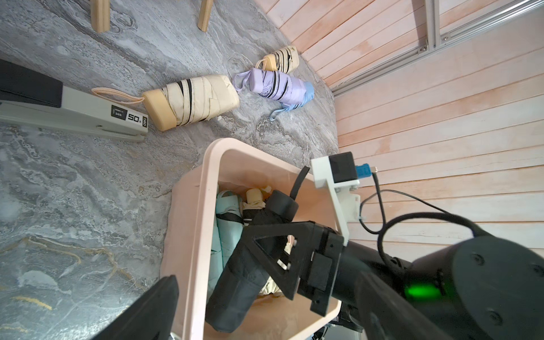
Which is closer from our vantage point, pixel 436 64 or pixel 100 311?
pixel 100 311

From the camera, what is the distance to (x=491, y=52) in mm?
586

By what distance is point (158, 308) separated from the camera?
7.7 cm

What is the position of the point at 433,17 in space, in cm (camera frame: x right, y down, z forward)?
(50.4, -44.1, 57.4)

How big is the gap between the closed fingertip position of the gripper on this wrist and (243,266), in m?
0.11

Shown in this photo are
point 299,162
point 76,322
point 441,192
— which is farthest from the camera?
point 441,192

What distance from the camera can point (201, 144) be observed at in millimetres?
335

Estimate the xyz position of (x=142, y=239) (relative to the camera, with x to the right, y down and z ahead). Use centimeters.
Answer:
(-16.3, 8.1, 25.1)

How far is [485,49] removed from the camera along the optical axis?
0.60 m

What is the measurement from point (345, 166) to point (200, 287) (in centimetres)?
16.9

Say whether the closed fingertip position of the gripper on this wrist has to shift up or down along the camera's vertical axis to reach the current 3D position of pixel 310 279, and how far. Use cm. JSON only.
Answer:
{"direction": "down", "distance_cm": 3.3}

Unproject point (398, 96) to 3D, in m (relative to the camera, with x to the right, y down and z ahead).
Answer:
(0.511, -0.282, 0.738)

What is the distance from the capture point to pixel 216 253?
0.925ft

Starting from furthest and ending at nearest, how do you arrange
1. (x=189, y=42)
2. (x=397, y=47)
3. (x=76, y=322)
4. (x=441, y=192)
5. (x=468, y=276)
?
(x=397, y=47), (x=441, y=192), (x=189, y=42), (x=76, y=322), (x=468, y=276)

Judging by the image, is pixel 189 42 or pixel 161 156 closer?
pixel 161 156

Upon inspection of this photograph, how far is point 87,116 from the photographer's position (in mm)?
194

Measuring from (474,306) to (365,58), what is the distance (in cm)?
84.7

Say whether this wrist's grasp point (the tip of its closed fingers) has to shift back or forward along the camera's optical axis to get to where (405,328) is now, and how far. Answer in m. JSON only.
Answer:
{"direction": "back", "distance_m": 0.033}

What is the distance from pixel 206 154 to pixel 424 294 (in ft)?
0.68

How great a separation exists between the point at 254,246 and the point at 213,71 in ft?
1.08

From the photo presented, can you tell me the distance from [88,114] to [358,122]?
87.1 centimetres

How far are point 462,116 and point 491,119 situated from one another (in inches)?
2.51

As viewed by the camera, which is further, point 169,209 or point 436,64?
point 436,64

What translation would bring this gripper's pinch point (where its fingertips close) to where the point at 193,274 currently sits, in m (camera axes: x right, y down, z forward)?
(-0.059, 0.025, 0.057)

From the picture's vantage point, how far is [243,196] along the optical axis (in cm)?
34.8

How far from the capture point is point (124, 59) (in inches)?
10.47

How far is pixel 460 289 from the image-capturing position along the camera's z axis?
0.12 metres
